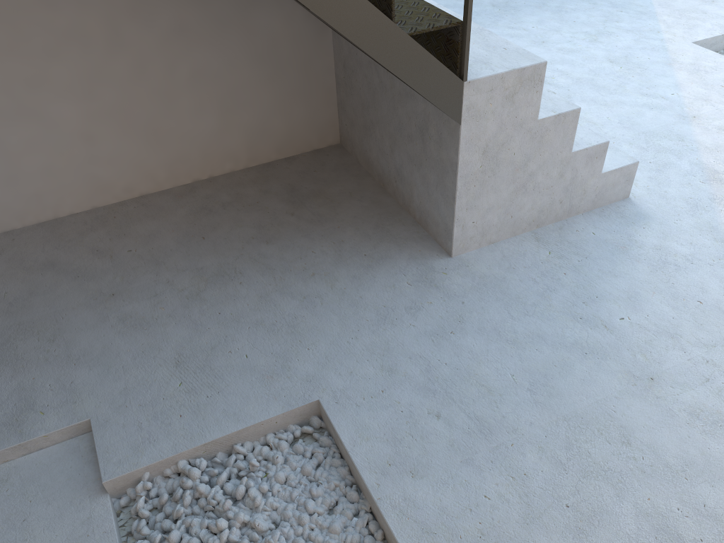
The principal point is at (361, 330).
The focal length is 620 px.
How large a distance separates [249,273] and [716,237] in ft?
6.39

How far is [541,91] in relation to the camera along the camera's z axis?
88.3 inches

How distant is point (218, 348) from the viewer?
2.26m

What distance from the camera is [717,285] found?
2.39m

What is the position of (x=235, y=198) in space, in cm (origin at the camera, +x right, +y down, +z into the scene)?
(-60, -63, 299)

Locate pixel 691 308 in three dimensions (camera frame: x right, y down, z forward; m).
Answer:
(1.21, -0.08, 2.30)

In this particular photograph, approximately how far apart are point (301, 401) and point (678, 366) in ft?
4.17

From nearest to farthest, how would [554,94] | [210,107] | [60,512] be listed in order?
[60,512] < [554,94] < [210,107]

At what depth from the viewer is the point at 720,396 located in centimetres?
200

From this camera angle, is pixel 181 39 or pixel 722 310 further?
pixel 181 39

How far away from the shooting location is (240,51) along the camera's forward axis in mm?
2826

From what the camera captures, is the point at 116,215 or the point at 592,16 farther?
the point at 592,16

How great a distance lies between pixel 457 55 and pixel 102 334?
5.27 feet

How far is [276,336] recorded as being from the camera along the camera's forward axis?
2.29m

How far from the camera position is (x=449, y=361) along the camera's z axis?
2.16 meters

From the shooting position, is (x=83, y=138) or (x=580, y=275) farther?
(x=83, y=138)

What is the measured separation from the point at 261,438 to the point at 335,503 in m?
0.34

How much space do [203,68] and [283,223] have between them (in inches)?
30.7

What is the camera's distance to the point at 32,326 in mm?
2395

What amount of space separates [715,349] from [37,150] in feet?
9.25

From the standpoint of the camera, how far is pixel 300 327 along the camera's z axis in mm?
2321

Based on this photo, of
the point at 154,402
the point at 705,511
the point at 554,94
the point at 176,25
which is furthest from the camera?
the point at 176,25

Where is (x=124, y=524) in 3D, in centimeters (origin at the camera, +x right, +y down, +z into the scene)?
(-72, 59, 189)
